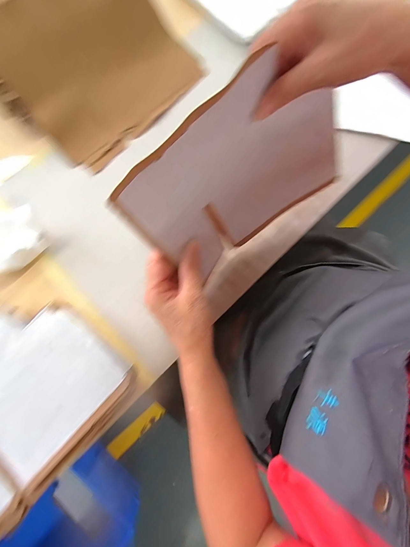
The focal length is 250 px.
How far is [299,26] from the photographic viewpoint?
0.199m

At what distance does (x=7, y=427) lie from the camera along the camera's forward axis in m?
0.303

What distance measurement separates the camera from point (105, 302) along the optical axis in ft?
1.164

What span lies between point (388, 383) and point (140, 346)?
285 millimetres

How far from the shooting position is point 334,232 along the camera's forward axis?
18.85 inches

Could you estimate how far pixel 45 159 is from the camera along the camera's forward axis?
14.86 inches

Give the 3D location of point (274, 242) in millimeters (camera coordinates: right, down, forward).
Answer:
(102, -46, 371)

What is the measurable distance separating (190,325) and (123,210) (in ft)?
0.442

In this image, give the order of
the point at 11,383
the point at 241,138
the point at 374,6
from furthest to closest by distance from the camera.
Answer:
1. the point at 11,383
2. the point at 241,138
3. the point at 374,6

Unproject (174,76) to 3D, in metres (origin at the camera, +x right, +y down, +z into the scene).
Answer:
(-0.049, -0.313, 0.400)

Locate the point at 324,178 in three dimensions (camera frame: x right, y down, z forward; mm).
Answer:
(158, -126, 333)

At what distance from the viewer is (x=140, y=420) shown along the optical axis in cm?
105.1

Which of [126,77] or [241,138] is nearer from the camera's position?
[241,138]

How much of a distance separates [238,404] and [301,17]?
17.83 inches

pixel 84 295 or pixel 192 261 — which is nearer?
pixel 192 261

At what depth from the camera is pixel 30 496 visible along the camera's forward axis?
294 millimetres

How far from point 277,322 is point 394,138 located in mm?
332

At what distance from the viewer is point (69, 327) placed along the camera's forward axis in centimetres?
32.1

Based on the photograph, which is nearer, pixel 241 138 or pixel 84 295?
pixel 241 138

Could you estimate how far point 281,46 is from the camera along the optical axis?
0.210 meters

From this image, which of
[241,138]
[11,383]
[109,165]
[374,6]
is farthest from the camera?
[109,165]

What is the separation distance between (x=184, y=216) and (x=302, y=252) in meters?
0.284

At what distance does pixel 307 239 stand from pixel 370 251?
112 millimetres
